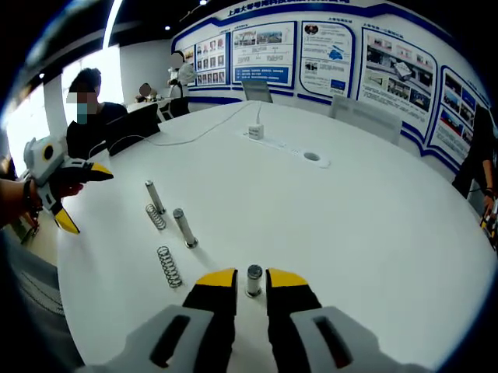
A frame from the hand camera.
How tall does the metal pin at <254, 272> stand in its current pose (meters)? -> 0.059
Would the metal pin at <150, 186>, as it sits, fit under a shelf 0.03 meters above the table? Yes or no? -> no
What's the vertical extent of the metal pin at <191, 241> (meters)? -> 0.057
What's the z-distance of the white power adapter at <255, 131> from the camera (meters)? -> 0.420
